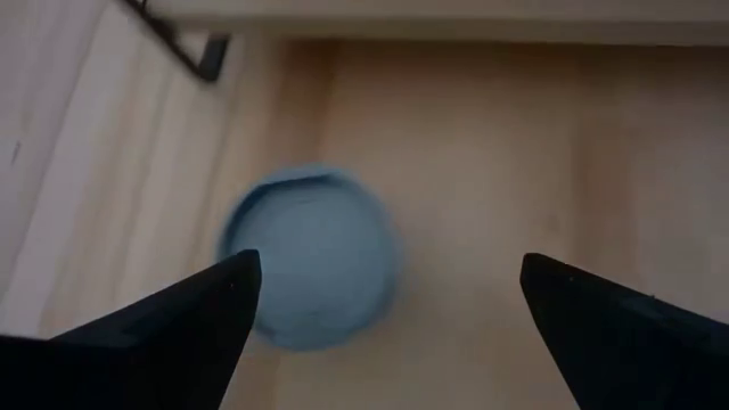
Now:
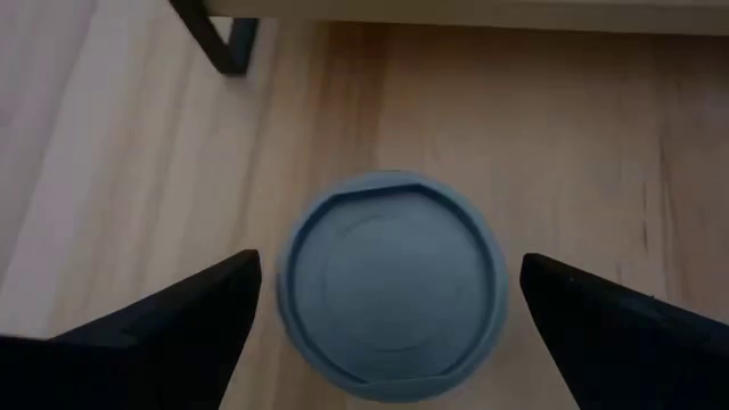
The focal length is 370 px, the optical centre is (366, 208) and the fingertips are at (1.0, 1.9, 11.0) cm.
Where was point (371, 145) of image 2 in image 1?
[318, 144]
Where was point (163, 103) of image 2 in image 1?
[148, 112]
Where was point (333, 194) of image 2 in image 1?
[260, 184]
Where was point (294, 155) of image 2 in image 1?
[251, 154]
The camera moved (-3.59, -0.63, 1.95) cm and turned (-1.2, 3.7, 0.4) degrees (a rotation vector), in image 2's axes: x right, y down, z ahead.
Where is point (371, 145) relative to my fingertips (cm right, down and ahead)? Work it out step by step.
Match in image 1: (318, 144)
Lens distortion: small
With the camera's turn undone = (318, 144) rotated by (1.2, -3.7, -0.4) degrees = (293, 136)
Shift in x = 293 - 371 = -78 px
Pixels from centre = 293 - 366 = -73 px
Depth = (focal length × move right - pixels from centre × move ahead) / shift = (370 × (-3.59) - (-73) × 1.95) / (-78) = (-1328.3 - (-142.35)) / (-78) = -1185.95 / (-78) = 15.2 cm
Right of the camera = (x - centre x) × depth / focal length = (371 - 366) × 15.2 / 370 = 0.2 cm
Down from the camera = (y - centre y) × depth / focal length = (145 - 208) × 15.2 / 370 = -2.6 cm
Offset = (right, down, depth) - fingertips = (0.2, -2.6, 15.2) - (1.0, 1.9, 11.0) = (-0.8, -4.5, 4.2) cm
Is that point where the fingertips would close? no
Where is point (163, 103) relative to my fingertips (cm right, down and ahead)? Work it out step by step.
Match in image 1: (148, 112)
Lens distortion: small
With the camera's turn undone = (148, 112) rotated by (1.2, -3.7, -0.4) degrees = (112, 101)
Shift in x = 112 - 163 = -51 px
Pixels from centre = 112 - 366 = -254 px
Depth = (focal length × move right - pixels from centre × move ahead) / shift = (370 × (-3.59) - (-254) × 1.95) / (-51) = (-1328.3 - (-495.3)) / (-51) = -833 / (-51) = 16.3 cm
Right of the camera = (x - centre x) × depth / focal length = (163 - 366) × 16.3 / 370 = -8.9 cm
Down from the camera = (y - centre y) × depth / focal length = (103 - 208) × 16.3 / 370 = -4.6 cm
Offset = (right, down, depth) - fingertips = (-8.9, -4.6, 16.3) - (1.0, 1.9, 11.0) = (-9.9, -6.5, 5.3) cm
Is that point where the fingertips would close? no
